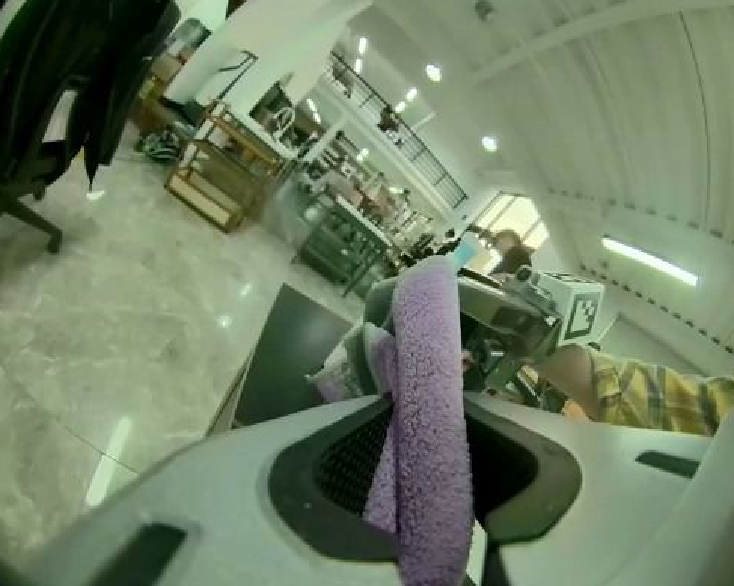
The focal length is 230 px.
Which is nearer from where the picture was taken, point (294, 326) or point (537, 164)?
point (294, 326)

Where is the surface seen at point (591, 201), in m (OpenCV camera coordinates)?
(2.730, -1.150, 1.860)

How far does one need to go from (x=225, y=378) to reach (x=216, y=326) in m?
0.306

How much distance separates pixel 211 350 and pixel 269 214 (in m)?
1.773

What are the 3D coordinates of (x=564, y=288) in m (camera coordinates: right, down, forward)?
(0.193, -0.003, 0.174)

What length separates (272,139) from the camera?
190.7 cm

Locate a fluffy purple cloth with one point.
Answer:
(428, 408)

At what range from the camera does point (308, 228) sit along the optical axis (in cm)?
250.2

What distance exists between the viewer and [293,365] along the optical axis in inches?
8.77

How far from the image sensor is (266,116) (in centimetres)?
227.7

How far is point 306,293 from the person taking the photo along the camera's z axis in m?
2.037

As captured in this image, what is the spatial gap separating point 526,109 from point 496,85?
44.5 cm

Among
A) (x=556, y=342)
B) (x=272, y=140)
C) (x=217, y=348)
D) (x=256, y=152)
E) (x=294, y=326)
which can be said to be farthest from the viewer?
(x=272, y=140)

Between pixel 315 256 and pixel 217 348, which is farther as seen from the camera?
pixel 315 256

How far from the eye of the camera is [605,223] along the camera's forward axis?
182.3 cm

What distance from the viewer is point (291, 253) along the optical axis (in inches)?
94.89

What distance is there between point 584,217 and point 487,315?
145.17 inches

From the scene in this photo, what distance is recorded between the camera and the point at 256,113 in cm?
224.5
